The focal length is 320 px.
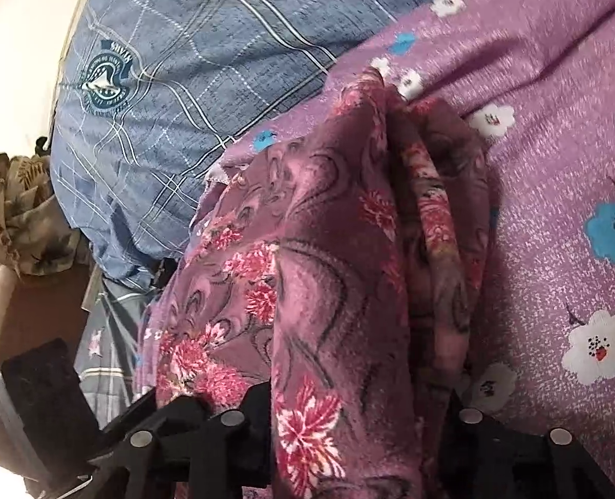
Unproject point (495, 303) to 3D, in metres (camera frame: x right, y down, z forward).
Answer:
(0.066, 0.018, 0.096)

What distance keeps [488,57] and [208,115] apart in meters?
0.29

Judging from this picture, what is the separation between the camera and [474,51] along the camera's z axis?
0.13 meters

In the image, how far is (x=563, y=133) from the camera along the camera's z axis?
0.306 ft

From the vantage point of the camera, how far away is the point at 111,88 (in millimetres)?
336

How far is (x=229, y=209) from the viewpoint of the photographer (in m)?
0.22

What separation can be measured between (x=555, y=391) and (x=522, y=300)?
1.35 inches

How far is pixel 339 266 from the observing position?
78mm

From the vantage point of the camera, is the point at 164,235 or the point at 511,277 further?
the point at 164,235

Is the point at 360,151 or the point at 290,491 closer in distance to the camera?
the point at 290,491

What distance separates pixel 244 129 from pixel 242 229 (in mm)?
181

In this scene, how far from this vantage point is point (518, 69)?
115 millimetres

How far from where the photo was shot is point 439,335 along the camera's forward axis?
84 mm

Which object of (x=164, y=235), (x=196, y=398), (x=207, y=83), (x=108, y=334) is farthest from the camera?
(x=108, y=334)

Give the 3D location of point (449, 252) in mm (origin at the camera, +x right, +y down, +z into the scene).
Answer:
(44, 0, 90)

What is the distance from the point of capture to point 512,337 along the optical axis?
3.40 inches

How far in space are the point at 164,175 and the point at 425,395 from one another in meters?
0.44

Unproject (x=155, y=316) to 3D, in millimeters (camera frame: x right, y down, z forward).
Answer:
(-274, 112, 507)

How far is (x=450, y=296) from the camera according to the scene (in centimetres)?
8.7

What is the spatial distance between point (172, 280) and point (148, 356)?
0.14m

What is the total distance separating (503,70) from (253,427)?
191mm

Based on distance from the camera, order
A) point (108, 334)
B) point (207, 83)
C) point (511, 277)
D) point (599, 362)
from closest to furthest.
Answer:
1. point (599, 362)
2. point (511, 277)
3. point (207, 83)
4. point (108, 334)

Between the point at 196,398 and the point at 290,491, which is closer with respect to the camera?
the point at 290,491
